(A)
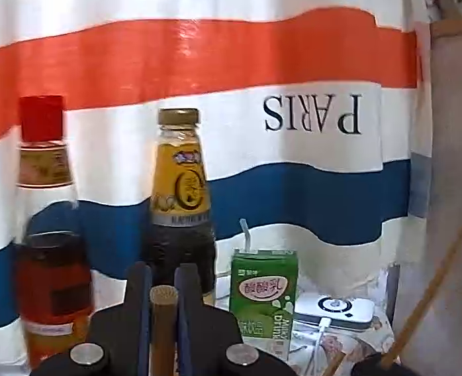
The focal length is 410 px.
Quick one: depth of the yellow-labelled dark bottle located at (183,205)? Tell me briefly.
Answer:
The camera is 0.304m from the yellow-labelled dark bottle located at (183,205).
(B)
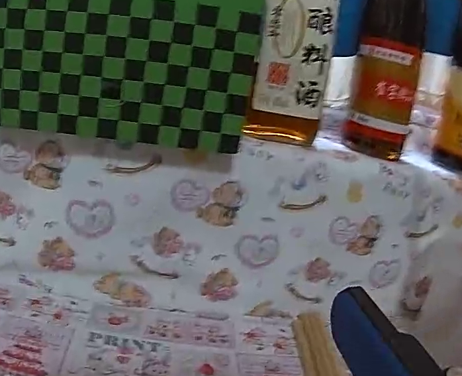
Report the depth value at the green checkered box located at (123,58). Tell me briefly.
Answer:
I'd estimate 0.232m.
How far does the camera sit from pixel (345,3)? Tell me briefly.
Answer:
Roughly 0.326m from the viewpoint.
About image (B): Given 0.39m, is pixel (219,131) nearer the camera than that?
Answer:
Yes.
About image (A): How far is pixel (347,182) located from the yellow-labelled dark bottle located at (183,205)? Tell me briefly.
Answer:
0.144m or so.
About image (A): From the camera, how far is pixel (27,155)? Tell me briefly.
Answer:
Estimated at 0.251m.
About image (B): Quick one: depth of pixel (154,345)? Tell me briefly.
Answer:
Close to 0.281m.
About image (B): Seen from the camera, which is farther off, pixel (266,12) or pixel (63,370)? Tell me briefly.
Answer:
Pixel (266,12) is more distant.
